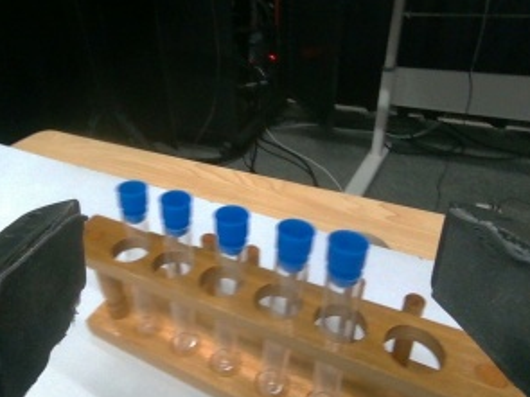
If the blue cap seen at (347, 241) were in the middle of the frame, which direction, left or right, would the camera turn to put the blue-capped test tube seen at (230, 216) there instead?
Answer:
Left.
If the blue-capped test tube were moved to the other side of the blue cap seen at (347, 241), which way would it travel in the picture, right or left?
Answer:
Right.
